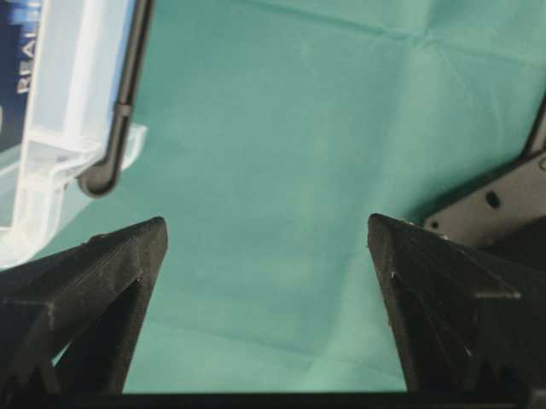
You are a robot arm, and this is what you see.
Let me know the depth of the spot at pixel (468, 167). 378 millimeters
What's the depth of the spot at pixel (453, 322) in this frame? 100 millimeters
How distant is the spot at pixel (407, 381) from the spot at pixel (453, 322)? 34 millimeters
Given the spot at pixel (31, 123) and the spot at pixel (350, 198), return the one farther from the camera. The spot at pixel (350, 198)
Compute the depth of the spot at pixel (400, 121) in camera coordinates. 371 millimeters
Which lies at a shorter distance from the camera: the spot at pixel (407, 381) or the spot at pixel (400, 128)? The spot at pixel (407, 381)
